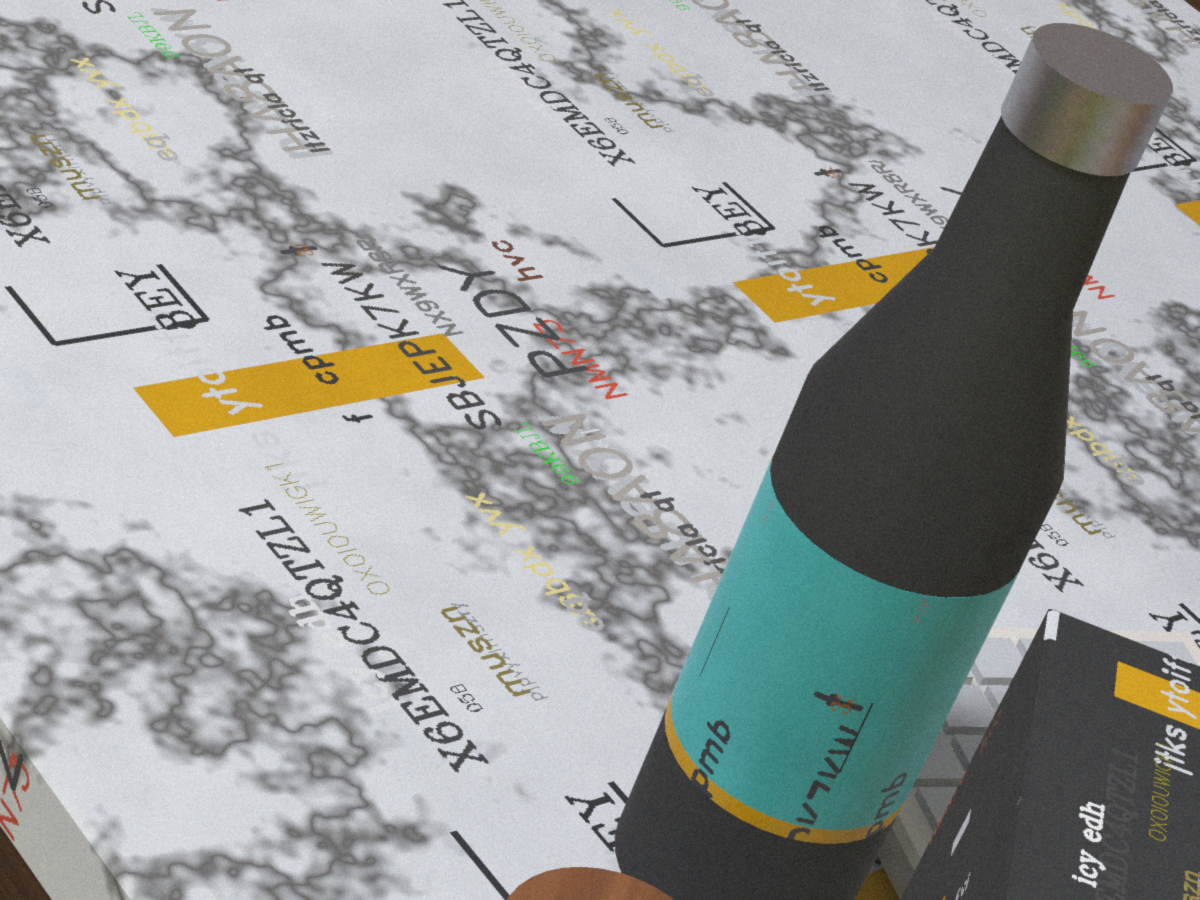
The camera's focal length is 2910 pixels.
[request] camera to the bottle at (894,512) distance pls
Answer in inches. Format: JSON
[reply] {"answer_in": 24.0}
[request] Measure the straight-line distance from the bottle at (894,512) to the spot at pixel (837,537). Answer in inches. Format: JSON
[reply] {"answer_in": 0.6}
[request] Tell me the distance from the viewpoint to the spot at pixel (798,233). Answer in inches. Format: JSON
[reply] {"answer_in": 38.2}
[request] Checking: how far is the spot at pixel (160,181) from my camera right now, in inches? Format: JSON
[reply] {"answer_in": 34.5}
[request] Distance of the spot at pixel (1147,326) from the lens, in inches? Format: JSON
[reply] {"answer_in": 39.1}
[request] Depth of the spot at pixel (837,537) from the viewer, in inches? Format: JSON
[reply] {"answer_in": 24.4}
[request] Would the spot at pixel (892,277) be more than 81 inches from the camera in this shot? Format: JSON
[reply] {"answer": false}
[request] Find which of the spot at pixel (676,207) and the spot at pixel (1015,24) lies farther from the camera. Format: JSON
[reply] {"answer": "spot at pixel (1015,24)"}
